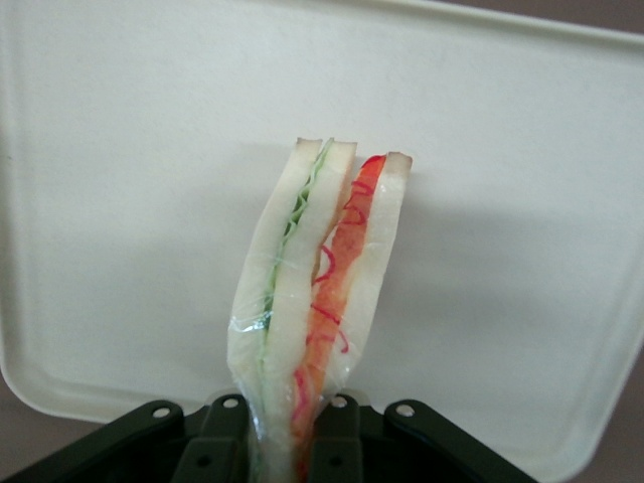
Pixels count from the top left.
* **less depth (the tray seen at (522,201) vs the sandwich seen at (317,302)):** the sandwich
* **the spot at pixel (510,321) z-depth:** 0.230 meters
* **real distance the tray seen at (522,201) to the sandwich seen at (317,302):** 0.138 meters
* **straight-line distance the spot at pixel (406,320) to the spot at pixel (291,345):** 0.125 meters
